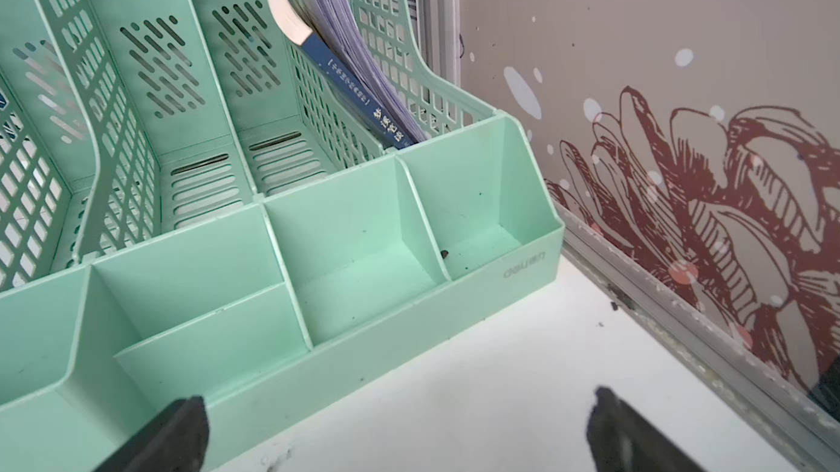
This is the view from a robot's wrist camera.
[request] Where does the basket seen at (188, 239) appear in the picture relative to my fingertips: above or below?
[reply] The basket seen at (188, 239) appears above the fingertips in the picture.
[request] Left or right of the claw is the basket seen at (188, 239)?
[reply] Pretty sure it's left.
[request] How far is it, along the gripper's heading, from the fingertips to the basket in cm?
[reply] Estimated 10.8 cm.
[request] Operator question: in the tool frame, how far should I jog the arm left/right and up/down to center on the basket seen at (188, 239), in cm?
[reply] The gripper should go 10.4 cm left and 2.5 cm down.
